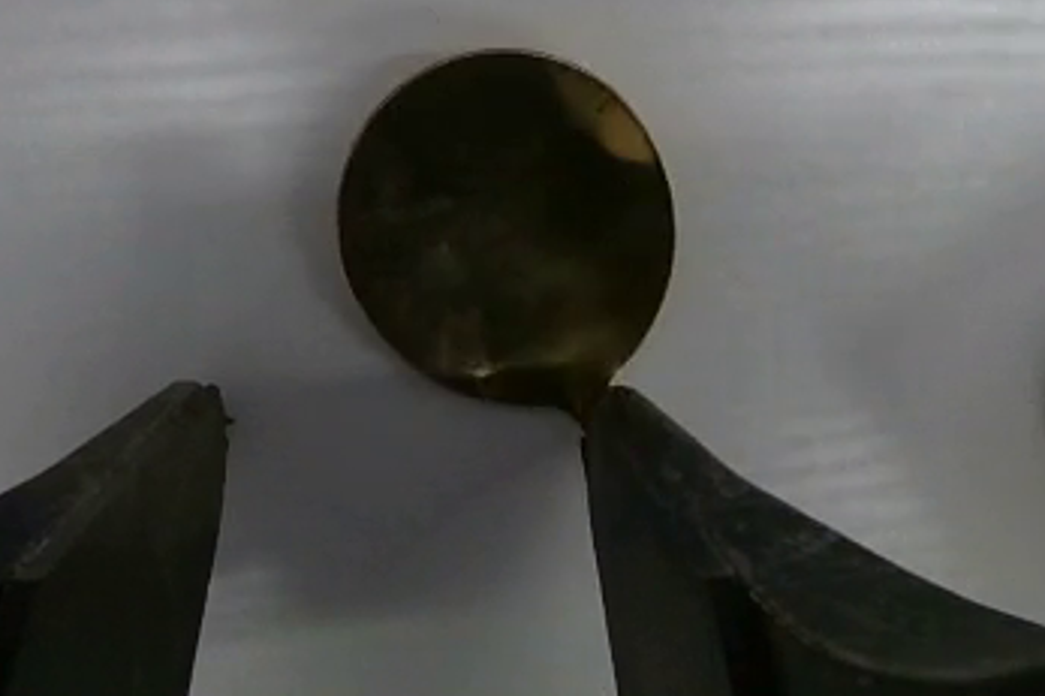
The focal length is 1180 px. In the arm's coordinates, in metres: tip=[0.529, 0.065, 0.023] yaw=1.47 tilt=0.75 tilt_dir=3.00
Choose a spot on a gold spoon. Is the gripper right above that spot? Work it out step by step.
Gold spoon: at (507, 230)
Spot straight below the gripper: (398, 396)
Offset right in the image ~ 0.014 m
Offset up in the image ~ 0.022 m
Image right, in the arm's axes = (cos(yaw), sin(yaw)) = (cos(1.47), sin(1.47)) = (0.101, 0.995)
Image up, in the arm's axes = (-sin(yaw), cos(yaw)) = (-0.995, 0.101)
Move = offset right * image right + offset up * image up = 0.014 * (0.101, 0.995) + 0.022 * (-0.995, 0.101) = (-0.020, 0.016) m
New position = tip + move = (0.529, 0.065) + (-0.020, 0.016) = (0.509, 0.081) m
Distance to move = sqrt((-0.020)**2 + 0.016**2) = 0.026 m
Lined up (within 0.02 m)? 0.026 >= 0.02, so no
